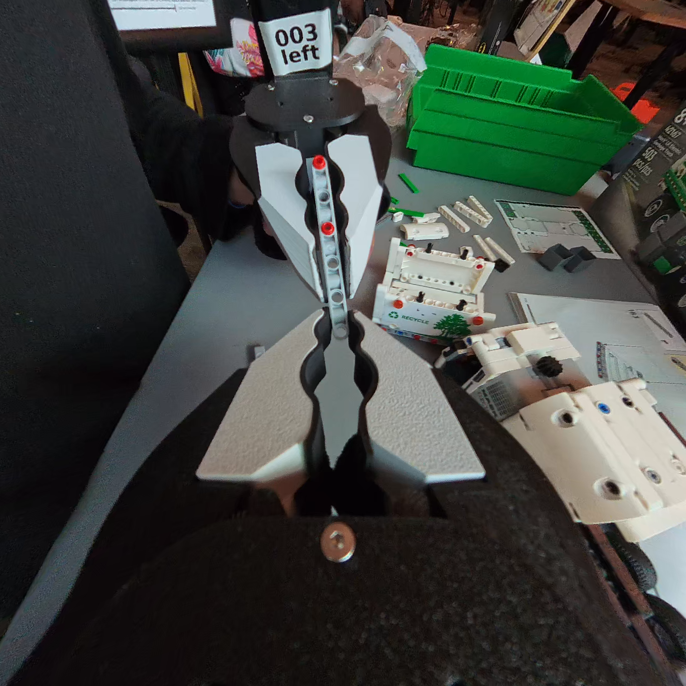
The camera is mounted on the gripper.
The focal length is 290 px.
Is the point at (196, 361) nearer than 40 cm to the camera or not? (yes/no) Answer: Yes
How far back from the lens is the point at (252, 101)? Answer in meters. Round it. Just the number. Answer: 0.17
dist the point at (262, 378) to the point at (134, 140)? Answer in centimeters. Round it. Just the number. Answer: 31
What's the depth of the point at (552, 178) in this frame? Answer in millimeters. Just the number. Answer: 443
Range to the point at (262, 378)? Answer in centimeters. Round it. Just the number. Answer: 9
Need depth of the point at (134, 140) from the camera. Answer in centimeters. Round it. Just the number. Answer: 26
